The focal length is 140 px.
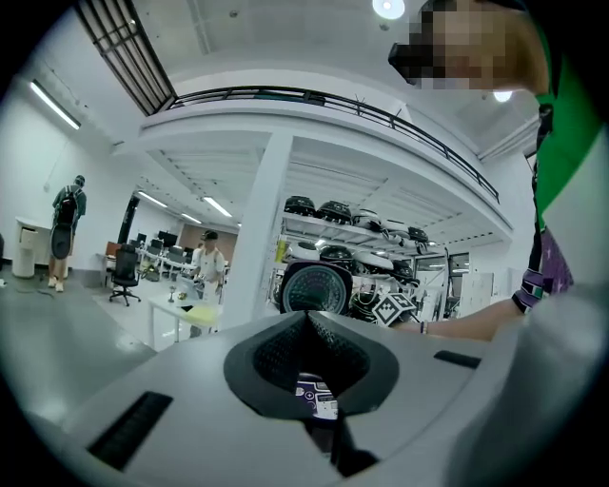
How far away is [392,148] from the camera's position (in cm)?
131.8

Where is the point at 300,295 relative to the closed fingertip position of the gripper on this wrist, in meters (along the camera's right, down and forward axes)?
(-0.026, 0.136, 0.396)

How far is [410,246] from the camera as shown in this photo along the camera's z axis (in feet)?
4.056

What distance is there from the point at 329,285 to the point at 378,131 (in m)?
1.699

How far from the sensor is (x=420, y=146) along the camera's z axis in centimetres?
126.8

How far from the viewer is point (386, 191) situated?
2.029 m

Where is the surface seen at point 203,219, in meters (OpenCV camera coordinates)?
(-4.391, -1.050, 5.371)

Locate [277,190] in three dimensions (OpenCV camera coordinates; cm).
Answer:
(-22.4, -42.6, 110.2)

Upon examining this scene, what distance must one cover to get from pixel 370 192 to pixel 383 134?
1.219 metres

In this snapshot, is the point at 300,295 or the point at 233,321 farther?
the point at 233,321

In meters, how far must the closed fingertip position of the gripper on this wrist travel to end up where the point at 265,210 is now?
1.048

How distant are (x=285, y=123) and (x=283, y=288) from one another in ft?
5.263

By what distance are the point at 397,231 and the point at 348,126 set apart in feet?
4.024

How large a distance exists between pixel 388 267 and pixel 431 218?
2.698 meters

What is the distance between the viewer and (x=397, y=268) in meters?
1.281

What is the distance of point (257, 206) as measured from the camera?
1.061 meters

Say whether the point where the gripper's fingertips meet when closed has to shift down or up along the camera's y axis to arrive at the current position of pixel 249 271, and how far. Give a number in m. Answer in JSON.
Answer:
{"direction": "down", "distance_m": 0.149}

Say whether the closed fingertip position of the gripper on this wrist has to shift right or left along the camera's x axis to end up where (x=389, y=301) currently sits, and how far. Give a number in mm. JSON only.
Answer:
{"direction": "right", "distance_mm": 209}

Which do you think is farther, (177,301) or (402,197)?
(402,197)

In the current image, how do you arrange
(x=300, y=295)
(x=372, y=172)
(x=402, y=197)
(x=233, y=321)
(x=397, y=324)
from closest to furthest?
(x=397, y=324) → (x=300, y=295) → (x=233, y=321) → (x=372, y=172) → (x=402, y=197)

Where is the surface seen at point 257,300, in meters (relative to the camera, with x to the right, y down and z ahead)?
(-0.356, 0.422, 0.997)

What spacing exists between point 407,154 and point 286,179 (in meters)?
1.943

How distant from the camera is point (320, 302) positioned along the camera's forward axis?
1.701 ft

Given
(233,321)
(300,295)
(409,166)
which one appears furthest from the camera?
(409,166)

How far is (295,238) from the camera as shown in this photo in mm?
1837

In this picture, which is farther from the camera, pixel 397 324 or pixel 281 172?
pixel 281 172

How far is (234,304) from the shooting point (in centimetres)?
93.9
